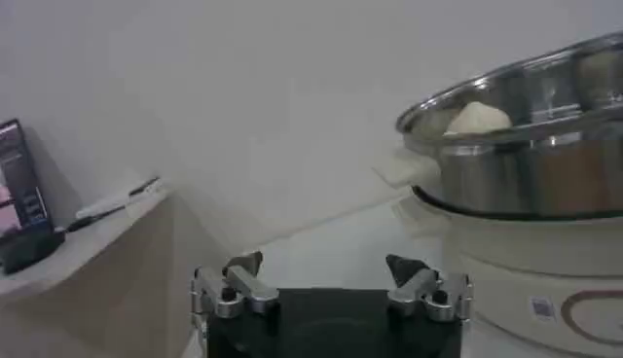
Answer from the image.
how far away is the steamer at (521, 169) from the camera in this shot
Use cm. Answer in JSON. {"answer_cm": 21.9}
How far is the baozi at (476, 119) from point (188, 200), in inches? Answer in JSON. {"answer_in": 24.2}
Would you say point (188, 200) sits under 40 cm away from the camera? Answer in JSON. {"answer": false}
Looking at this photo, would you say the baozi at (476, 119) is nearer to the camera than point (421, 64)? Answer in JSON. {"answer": true}
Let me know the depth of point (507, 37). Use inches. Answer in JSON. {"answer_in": 23.5}
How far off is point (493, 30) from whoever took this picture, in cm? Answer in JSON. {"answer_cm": 59.5}
